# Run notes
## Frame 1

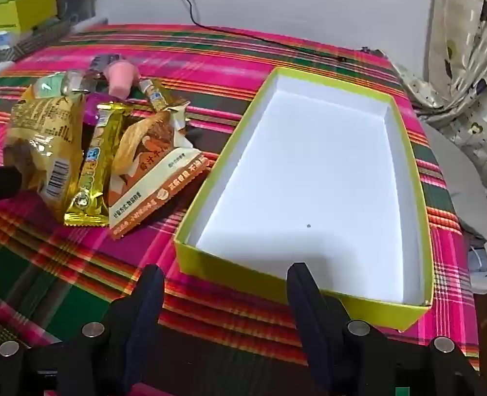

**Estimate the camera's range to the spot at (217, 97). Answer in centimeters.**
Roughly 34.9 centimeters.

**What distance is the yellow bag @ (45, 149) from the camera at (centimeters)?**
Close to 17.7 centimeters.

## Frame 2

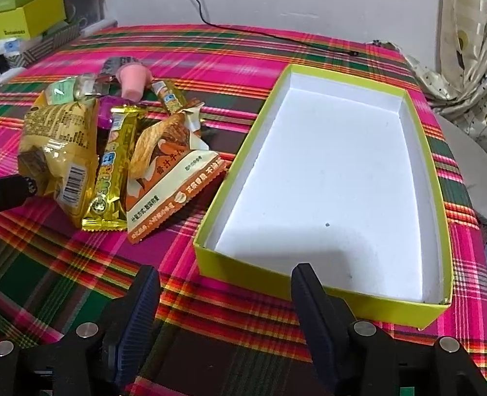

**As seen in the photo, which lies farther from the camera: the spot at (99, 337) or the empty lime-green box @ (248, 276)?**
That would be the empty lime-green box @ (248, 276).

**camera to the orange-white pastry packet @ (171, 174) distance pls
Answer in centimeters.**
It's roughly 18.5 centimeters from the lens.

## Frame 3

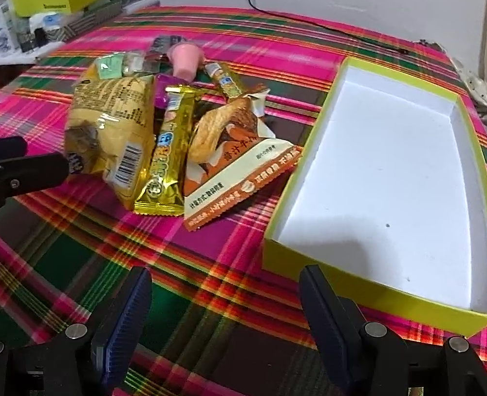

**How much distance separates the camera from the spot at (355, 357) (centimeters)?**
That's 6.8 centimeters.

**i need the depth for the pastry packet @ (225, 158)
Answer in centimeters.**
I'd say 18.3 centimeters.

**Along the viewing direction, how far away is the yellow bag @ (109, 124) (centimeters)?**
Approximately 18.3 centimeters.

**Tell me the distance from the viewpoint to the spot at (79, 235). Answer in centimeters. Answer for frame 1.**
19.5 centimeters.

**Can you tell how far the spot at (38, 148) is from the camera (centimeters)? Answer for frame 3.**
Its depth is about 26.4 centimeters.

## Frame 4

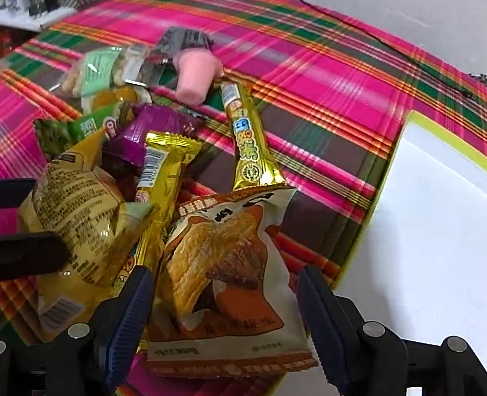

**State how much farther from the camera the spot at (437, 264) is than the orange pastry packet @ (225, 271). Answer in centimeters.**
Looks like 6.1 centimeters.

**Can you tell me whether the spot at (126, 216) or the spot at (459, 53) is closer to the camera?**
It's the spot at (126, 216).

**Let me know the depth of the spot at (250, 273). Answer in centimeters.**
11.8 centimeters, roughly.

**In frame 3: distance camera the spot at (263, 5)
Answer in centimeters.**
Depth: 73.0 centimeters.

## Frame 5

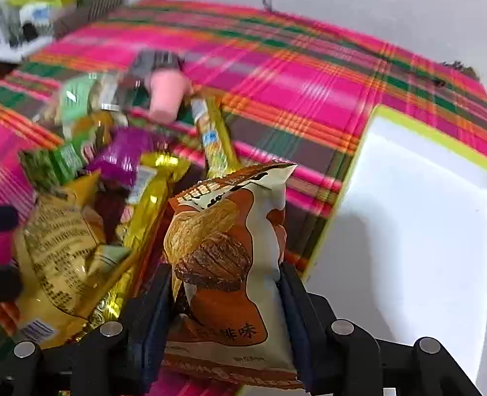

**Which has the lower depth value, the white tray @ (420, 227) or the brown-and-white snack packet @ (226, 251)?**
The brown-and-white snack packet is closer.

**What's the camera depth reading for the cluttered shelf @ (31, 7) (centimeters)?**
The camera is 44.4 centimeters from the cluttered shelf @ (31, 7).

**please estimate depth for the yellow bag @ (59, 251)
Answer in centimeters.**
Roughly 12.6 centimeters.

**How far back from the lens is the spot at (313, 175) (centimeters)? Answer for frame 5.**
About 23.7 centimeters from the camera.

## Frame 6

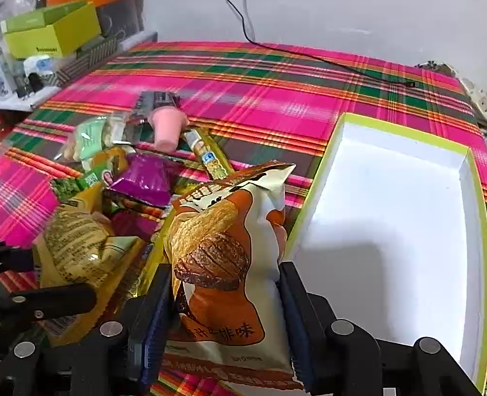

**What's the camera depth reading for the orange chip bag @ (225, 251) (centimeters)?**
The orange chip bag @ (225, 251) sits about 10.1 centimeters away.

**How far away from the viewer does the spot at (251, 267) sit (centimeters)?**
It's about 10.2 centimeters away.

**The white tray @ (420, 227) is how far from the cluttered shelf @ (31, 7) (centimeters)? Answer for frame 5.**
I get 79.6 centimeters.

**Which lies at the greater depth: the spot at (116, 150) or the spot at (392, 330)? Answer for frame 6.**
The spot at (116, 150) is further away.

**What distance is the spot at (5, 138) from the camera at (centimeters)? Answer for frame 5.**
Depth: 26.6 centimeters.

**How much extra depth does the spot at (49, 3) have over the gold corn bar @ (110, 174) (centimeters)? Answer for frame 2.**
About 30.7 centimeters further away.

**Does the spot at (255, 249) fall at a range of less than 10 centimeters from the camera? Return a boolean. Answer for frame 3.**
False

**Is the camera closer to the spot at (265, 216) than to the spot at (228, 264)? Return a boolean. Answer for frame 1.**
False

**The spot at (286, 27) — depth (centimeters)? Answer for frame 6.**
That's 69.3 centimeters.

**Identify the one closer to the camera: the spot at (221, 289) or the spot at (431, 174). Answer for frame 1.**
Closer: the spot at (221, 289)

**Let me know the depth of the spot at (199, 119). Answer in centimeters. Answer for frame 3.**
Roughly 28.2 centimeters from the viewpoint.

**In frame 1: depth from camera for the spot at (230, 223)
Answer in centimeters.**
It's 21.2 centimeters away.

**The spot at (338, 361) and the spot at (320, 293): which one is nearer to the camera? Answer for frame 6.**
The spot at (338, 361) is nearer the lens.

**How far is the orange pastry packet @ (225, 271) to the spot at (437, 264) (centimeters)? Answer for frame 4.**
Around 15.9 centimeters, point to point.

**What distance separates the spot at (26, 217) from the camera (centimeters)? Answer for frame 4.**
The depth is 11.7 centimeters.

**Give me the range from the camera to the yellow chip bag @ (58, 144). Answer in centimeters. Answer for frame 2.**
The camera is 18.3 centimeters from the yellow chip bag @ (58, 144).

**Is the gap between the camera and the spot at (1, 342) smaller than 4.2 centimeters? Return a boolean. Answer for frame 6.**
False

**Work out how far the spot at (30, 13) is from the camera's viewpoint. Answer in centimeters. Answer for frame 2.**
47.6 centimeters, roughly.

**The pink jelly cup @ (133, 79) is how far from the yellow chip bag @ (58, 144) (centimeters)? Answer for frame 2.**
Roughly 18.4 centimeters.

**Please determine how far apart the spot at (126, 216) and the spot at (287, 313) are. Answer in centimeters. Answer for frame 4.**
Estimated: 8.2 centimeters.

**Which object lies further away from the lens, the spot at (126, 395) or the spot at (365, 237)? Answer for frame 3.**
The spot at (365, 237) is further.

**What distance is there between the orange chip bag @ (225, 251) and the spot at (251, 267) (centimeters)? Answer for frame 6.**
I'd say 1.1 centimeters.

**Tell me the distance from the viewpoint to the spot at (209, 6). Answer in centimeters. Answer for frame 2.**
Depth: 73.7 centimeters.

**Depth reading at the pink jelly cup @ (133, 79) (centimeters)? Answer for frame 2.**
Somewhere near 33.1 centimeters.

